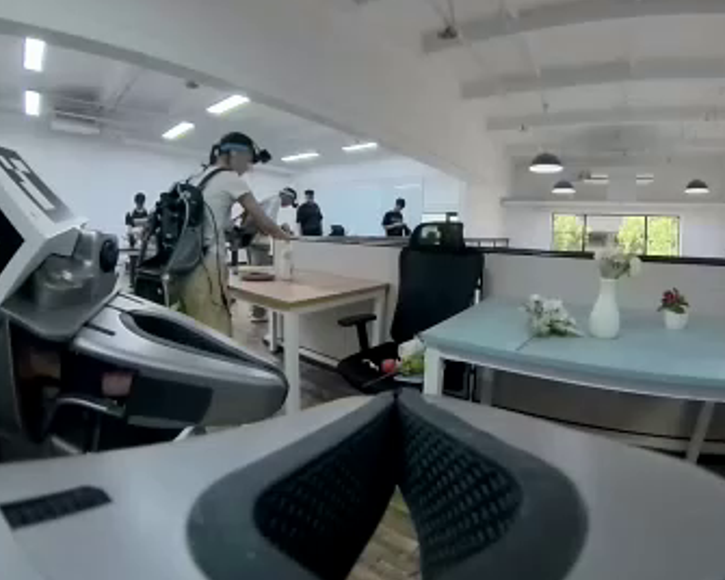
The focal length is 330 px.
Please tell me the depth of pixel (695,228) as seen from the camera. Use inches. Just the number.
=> 176.3
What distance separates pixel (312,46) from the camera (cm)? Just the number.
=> 269.5
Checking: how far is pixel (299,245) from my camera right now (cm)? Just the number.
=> 259.0
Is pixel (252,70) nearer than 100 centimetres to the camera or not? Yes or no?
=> no
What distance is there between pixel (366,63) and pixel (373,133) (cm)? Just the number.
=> 83.6
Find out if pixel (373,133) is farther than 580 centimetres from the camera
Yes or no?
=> no
